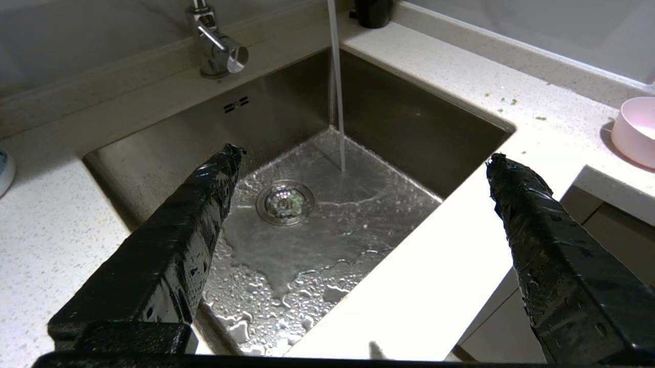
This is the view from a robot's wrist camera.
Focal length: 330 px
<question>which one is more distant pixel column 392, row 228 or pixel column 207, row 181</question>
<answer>pixel column 392, row 228</answer>
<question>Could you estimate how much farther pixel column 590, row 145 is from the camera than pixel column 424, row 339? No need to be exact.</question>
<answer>around 7 in</answer>
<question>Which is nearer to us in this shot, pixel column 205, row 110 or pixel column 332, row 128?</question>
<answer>pixel column 205, row 110</answer>
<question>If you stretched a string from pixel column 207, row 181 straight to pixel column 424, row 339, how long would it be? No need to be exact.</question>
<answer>around 11 in</answer>
